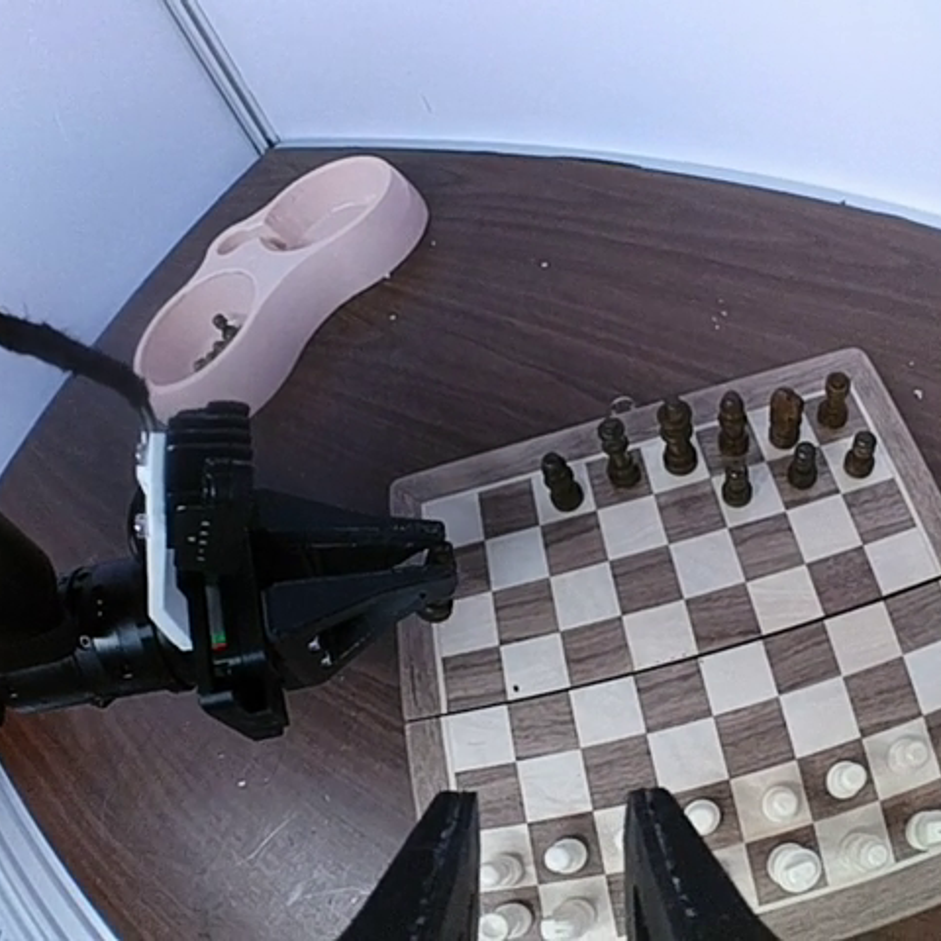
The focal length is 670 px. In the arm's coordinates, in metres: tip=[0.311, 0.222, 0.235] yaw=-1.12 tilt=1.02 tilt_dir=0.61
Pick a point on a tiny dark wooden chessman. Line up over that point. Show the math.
Tiny dark wooden chessman: pixel (559, 479)
Spot straight below the gripper: (671, 839)
Error right in the picture ≈ -0.036 m
Error up in the picture ≈ 0.166 m
Picture right, in the arm's axes = (cos(yaw), sin(yaw)) = (cos(-1.12), sin(-1.12)) = (0.436, -0.900)
Picture up, in the arm's axes = (-sin(yaw), cos(yaw)) = (0.900, 0.436)
Move = error right · picture right + error up · picture up = -0.036 · (0.436, -0.900) + 0.166 · (0.900, 0.436) = (0.134, 0.105) m
Target = tip + move = (0.311, 0.222) + (0.134, 0.105) = (0.445, 0.327) m
Distance to move = √(0.134² + 0.105²) = 0.170 m
Lined up already (within 0.02 m)? 0.170 ≥ 0.02, so no
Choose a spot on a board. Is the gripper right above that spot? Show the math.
Board: pixel (681, 642)
Spot straight below the gripper: (671, 839)
Error right in the picture ≈ 0.012 m
Error up in the picture ≈ 0.090 m
Picture right, in the arm's axes = (cos(yaw), sin(yaw)) = (cos(-1.12), sin(-1.12)) = (0.436, -0.900)
Picture up, in the arm's axes = (-sin(yaw), cos(yaw)) = (0.900, 0.436)
Move = error right · picture right + error up · picture up = 0.012 · (0.436, -0.900) + 0.090 · (0.900, 0.436) = (0.086, 0.028) m
Target = tip + move = (0.311, 0.222) + (0.086, 0.028) = (0.397, 0.250) m
Distance to move = √(0.086² + 0.028²) = 0.090 m
Lined up (within 0.02 m)? 0.090 ≥ 0.02, so no
